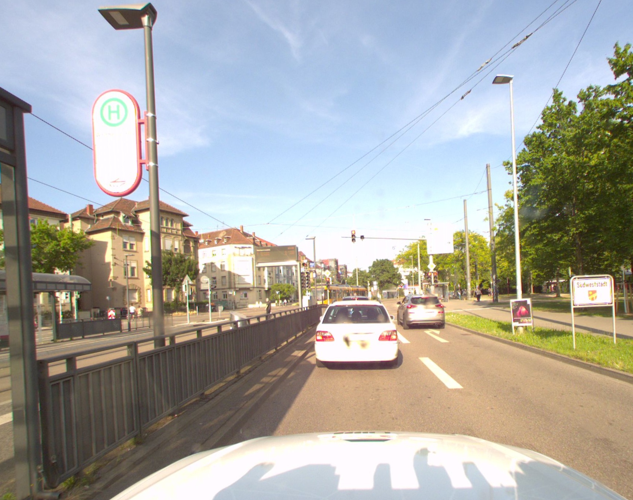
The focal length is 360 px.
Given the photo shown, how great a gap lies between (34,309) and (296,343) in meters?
8.74

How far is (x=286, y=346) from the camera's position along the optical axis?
9.63 metres

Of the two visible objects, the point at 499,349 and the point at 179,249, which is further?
the point at 179,249

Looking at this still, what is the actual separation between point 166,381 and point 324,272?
79.7 feet

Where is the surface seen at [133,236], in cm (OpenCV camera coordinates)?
(-2640, -149, 5613)

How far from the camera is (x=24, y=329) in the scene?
2.36 metres

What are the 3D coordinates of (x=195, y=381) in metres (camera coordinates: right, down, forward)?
(-1.55, 1.70, 4.63)

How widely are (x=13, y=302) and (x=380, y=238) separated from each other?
75.5 ft

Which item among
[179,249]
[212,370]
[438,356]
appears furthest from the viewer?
[179,249]

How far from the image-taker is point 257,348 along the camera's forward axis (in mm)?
7434

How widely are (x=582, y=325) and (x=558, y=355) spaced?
18.9ft

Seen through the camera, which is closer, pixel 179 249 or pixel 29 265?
pixel 29 265

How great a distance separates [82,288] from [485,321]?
18.0 metres

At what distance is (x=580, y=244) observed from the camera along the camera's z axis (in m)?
18.0

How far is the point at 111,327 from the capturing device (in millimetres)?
21097

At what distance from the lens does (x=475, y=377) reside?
6008 mm

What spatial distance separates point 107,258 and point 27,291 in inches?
2256

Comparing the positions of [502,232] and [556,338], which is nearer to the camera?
[556,338]

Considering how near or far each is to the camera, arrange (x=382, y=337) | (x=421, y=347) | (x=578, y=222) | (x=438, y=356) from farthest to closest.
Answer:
(x=578, y=222), (x=421, y=347), (x=438, y=356), (x=382, y=337)

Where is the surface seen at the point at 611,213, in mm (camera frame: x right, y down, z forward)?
(15702, -1966, 17590)

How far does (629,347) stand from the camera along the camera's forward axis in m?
7.02

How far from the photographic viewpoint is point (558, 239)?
19907 millimetres

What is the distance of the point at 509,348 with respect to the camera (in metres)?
9.19
